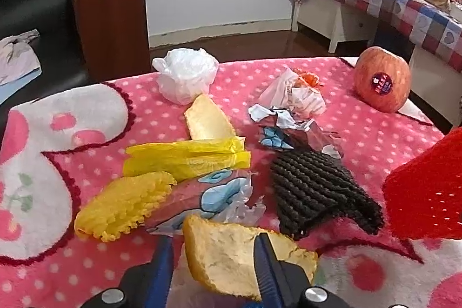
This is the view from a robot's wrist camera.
how wide the white bag at pixel 185,74 is?
6.5 centimeters.
Quick one: the yellow bag at pixel 190,157 or the yellow fruit peel at pixel 227,264, which is farther out from the camera?
The yellow bag.
In this picture, how far from the camera is the apple at pixel 383,83?
28.2 centimeters.
